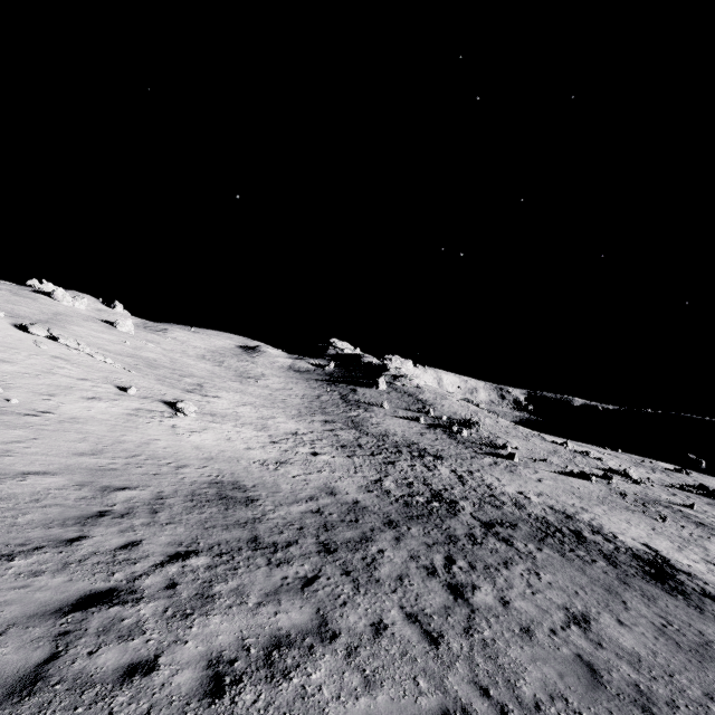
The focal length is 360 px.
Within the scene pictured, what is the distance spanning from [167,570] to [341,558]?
4553 millimetres

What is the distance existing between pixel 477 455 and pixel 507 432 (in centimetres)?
2487

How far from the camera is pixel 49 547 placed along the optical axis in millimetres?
7262

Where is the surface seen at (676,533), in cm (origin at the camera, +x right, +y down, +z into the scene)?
(2066, 1140, 2316)

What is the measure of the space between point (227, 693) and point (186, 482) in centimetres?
1045

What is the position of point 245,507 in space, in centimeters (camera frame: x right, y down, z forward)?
(-400, 535, 1273)

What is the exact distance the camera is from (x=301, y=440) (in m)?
28.5

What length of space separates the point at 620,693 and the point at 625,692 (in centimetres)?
14

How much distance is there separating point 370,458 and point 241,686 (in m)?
23.3

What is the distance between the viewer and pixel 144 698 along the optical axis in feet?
14.3

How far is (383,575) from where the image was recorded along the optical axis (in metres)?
9.41

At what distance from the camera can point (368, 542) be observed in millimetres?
11758

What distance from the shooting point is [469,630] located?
296 inches

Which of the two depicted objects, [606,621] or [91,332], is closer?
[606,621]

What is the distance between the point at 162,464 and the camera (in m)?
15.0

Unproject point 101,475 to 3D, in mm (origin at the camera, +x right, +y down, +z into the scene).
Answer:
(-8724, 4010, 12164)

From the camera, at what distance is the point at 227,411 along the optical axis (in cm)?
3112

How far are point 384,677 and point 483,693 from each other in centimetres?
161

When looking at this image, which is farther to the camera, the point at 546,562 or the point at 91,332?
the point at 91,332

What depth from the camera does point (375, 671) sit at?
18.6ft

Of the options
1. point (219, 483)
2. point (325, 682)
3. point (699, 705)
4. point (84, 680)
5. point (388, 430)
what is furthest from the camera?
point (388, 430)

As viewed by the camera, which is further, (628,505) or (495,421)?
(495,421)

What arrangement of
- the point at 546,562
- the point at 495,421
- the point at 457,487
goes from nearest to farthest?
the point at 546,562
the point at 457,487
the point at 495,421
